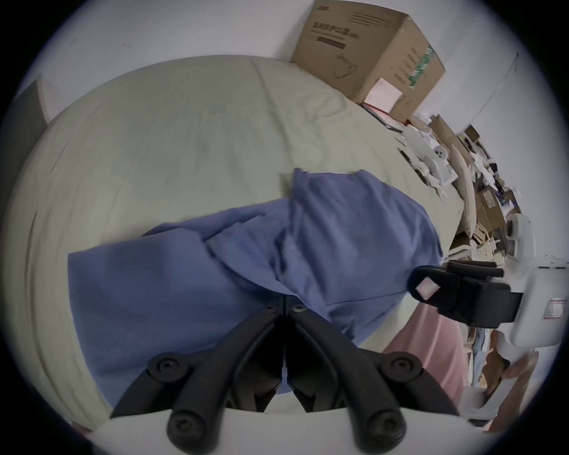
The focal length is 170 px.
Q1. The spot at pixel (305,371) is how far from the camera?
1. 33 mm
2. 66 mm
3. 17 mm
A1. 2.

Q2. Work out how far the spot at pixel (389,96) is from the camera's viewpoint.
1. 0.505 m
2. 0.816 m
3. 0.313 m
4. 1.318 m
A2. 1.

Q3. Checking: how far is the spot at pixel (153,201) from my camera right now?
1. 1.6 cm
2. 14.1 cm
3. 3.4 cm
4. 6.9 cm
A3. 2.

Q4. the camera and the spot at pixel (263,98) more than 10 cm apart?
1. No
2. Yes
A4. 2.

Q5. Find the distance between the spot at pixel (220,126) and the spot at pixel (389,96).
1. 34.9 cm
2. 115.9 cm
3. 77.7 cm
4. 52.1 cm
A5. 3.

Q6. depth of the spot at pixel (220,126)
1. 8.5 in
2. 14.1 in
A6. 1.

